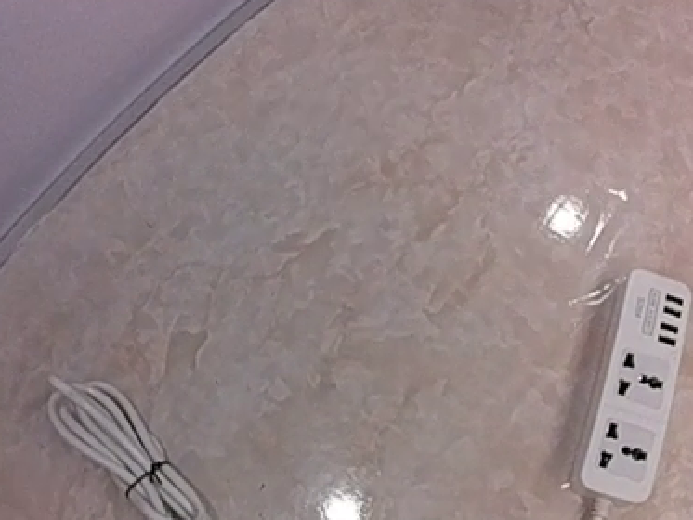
the surface at (645, 333) vs the surface at (571, 242) closest - the surface at (645, 333)
camera-nearest of the surface at (612, 312) and the surface at (51, 112) - the surface at (612, 312)
point-to-point distance the surface at (51, 112)–the surface at (677, 125) - 54.1 cm
lens-to-surface at (677, 125) distance - 51.3 cm
Euclidean the surface at (117, 15)–the surface at (645, 333) - 49.4 cm
spatial distance the surface at (612, 312) to the surface at (0, 387) - 47.7 cm
lens-to-surface at (117, 15) distance - 52.9 cm
